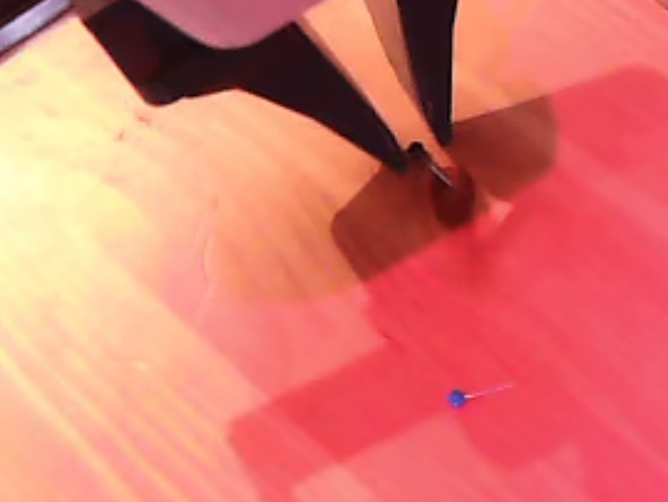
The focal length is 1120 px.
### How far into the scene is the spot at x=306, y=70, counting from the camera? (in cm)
~22.8 centimetres

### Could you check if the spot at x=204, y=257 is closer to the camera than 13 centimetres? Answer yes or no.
no

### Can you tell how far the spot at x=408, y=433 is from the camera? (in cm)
~24.5 centimetres

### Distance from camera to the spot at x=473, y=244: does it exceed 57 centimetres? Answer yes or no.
no

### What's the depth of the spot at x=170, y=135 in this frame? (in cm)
~29.3 centimetres

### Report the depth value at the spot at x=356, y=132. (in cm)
~25.0 centimetres

